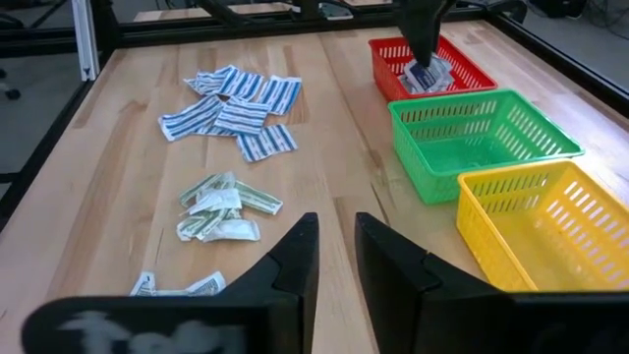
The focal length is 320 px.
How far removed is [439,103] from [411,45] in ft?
0.273

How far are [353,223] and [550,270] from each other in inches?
6.65

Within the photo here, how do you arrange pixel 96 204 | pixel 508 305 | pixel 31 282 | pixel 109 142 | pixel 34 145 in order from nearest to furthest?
pixel 508 305 < pixel 31 282 < pixel 96 204 < pixel 109 142 < pixel 34 145

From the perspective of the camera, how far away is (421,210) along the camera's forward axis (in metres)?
0.312

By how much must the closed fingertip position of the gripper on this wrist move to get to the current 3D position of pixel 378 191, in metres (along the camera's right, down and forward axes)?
(0.057, -0.001, 0.221)

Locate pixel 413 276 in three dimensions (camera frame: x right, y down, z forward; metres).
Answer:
(0.020, 0.021, 0.064)

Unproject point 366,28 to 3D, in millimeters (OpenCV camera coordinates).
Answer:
(103, -287, 626)

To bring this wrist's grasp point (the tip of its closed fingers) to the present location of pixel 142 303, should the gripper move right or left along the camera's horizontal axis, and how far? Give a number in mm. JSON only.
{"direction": "left", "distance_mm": 29}

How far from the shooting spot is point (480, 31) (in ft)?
1.989

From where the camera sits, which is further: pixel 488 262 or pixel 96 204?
pixel 96 204

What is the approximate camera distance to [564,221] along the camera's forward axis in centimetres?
28.2

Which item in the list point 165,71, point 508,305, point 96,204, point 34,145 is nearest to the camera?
point 508,305

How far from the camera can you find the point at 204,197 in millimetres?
302

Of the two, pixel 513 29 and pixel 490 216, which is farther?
pixel 513 29

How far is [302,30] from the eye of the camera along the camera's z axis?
2.008 feet

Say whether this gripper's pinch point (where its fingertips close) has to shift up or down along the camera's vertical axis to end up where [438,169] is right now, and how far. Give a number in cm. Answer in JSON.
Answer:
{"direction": "up", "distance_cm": 2.3}

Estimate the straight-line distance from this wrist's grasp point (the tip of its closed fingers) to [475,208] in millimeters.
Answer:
178

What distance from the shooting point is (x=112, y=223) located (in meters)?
0.304

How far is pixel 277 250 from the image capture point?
0.251 feet

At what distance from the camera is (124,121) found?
1.378 ft

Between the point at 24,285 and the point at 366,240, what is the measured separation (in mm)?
315

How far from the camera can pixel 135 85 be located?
0.485 metres

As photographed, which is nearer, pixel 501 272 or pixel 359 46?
pixel 501 272

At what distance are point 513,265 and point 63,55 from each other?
0.728 meters

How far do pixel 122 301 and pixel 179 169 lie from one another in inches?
13.63

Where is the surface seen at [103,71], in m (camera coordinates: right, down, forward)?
(-0.344, -0.168, 0.518)

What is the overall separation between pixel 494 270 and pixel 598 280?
0.299 ft
